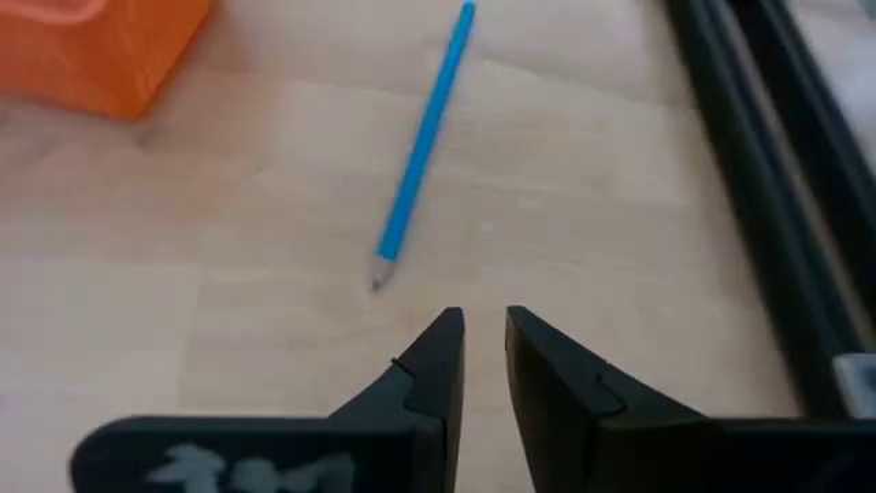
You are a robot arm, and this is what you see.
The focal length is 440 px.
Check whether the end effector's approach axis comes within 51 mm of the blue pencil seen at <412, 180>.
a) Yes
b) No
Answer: a)
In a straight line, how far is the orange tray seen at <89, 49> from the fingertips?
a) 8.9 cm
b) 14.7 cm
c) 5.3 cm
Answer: b)
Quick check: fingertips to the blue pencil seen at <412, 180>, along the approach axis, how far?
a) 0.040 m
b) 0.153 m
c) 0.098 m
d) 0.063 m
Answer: c)
